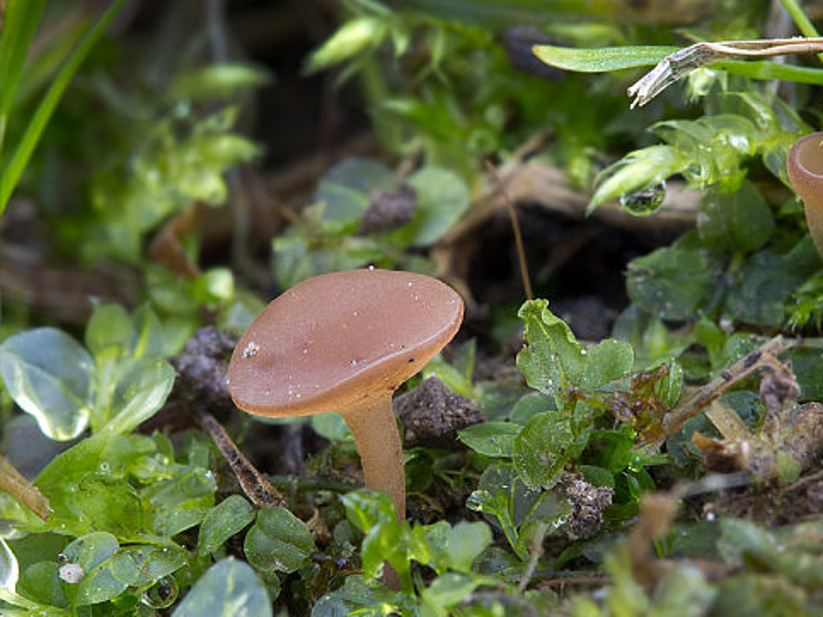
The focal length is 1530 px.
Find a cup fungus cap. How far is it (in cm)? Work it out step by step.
Pixel: (341, 341)
Endpoints: (229, 384), (459, 297)
Span in the image = √((459 − 229)² + (384 − 297)²) = 246 px
Physical span ≈ 1.2 cm
Depth = focal length × physical span ÷ span in the image = 1530 × 1.2 ÷ 246 = 7.5 cm
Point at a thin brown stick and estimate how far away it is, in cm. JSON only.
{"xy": [716, 389], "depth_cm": 8.0}
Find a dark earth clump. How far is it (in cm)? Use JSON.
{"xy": [205, 370], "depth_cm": 9.0}
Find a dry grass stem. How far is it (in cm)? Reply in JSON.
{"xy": [242, 466], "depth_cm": 8.5}
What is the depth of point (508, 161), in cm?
10.6
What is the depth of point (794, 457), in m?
0.075
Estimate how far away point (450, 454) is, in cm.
8.6
